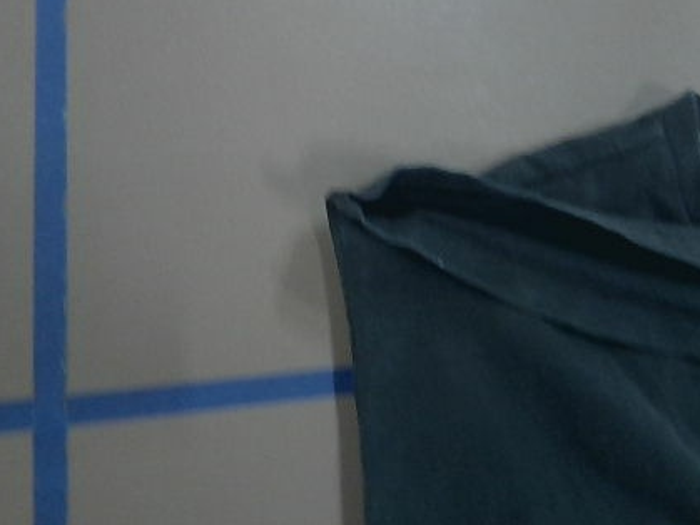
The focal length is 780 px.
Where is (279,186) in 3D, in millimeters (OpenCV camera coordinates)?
(-26, -28, 287)

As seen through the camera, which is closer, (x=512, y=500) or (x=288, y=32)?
(x=512, y=500)

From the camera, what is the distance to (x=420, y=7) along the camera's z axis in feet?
1.042

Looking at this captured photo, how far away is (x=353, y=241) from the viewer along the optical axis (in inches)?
11.32

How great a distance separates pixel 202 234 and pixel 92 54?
76 millimetres

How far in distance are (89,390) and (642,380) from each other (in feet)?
0.664

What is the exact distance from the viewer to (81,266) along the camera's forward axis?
264mm

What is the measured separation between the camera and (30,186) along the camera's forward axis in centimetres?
26.6

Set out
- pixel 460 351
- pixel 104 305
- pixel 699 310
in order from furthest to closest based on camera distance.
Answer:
1. pixel 699 310
2. pixel 460 351
3. pixel 104 305

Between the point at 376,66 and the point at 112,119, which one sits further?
the point at 376,66

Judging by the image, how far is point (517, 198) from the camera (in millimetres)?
299

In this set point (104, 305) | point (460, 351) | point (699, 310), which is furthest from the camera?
point (699, 310)

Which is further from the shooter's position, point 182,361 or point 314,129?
point 314,129

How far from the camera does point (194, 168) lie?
11.03 inches

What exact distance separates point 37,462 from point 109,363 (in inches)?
1.38

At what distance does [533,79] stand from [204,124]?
0.459 ft

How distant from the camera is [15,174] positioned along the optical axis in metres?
0.266

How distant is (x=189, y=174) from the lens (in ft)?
0.917

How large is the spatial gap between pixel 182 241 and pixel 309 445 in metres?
0.082

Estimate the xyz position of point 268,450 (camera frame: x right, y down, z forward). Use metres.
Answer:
(-0.027, 0.062, 0.267)

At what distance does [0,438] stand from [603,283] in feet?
0.723

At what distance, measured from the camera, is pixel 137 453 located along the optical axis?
25.7 centimetres

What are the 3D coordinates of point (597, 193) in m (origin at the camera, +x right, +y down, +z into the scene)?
(0.103, -0.029, 0.316)
